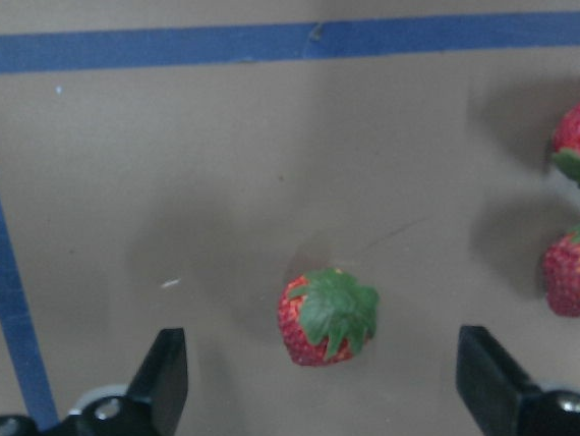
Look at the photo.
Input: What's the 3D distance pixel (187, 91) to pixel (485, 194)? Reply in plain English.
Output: The estimated distance from pixel (485, 194) to pixel (187, 91) is 0.102 m.
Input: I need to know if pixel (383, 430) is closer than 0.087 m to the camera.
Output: No.
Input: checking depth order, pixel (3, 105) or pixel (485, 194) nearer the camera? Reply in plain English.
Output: Between pixel (3, 105) and pixel (485, 194), the one closer to the camera is pixel (3, 105).
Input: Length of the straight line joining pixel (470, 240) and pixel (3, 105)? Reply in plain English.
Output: The Euclidean distance from pixel (470, 240) to pixel (3, 105) measures 0.151 m.
